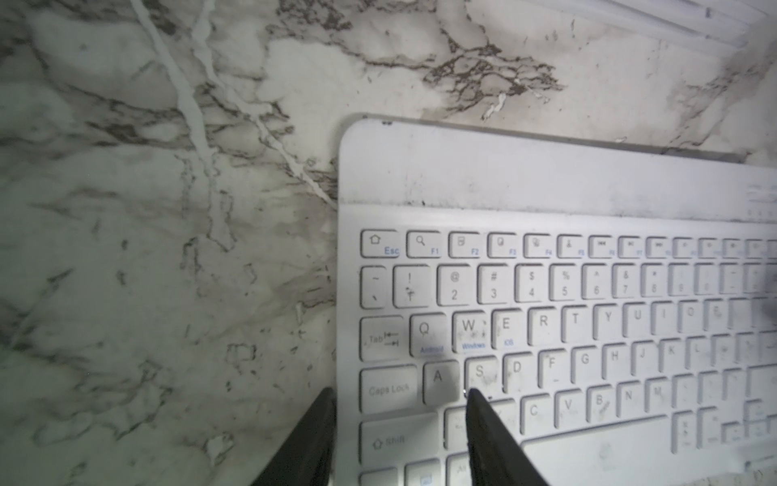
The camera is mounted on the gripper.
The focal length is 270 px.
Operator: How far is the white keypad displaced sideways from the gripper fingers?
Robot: Right 5.8cm
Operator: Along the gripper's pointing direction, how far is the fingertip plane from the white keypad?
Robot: 2.0cm
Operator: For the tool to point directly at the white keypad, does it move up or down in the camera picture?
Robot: Up
